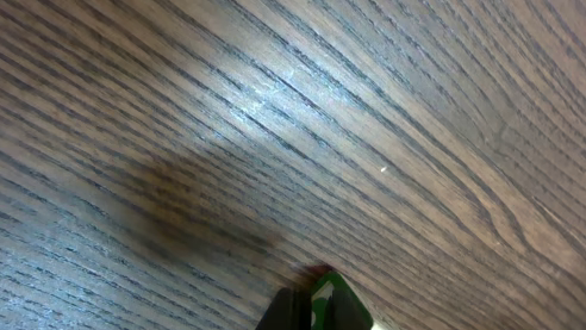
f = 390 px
Which one is less deep in the scene, the spot at pixel (375, 215) or the spot at pixel (250, 6)? Tell me briefly. The spot at pixel (250, 6).
Which one is less deep in the scene, the spot at pixel (442, 78) or the spot at pixel (195, 57)? Tell me briefly. The spot at pixel (195, 57).
Which one is less deep in the scene, the spot at pixel (494, 119) or the spot at pixel (254, 69)? Tell me briefly. The spot at pixel (254, 69).
Say the depth of the spot at pixel (176, 153). Answer in cm. Tell me briefly. Somewhere near 10.0cm.
Distance from the spot at pixel (176, 153) to the spot at pixel (375, 215) in cm? Tell me briefly. That's roughly 6.3cm.
Between the spot at pixel (494, 119) and the spot at pixel (442, 78), how far is it in cm? Tell me briefly. Best guess: 2.6cm.
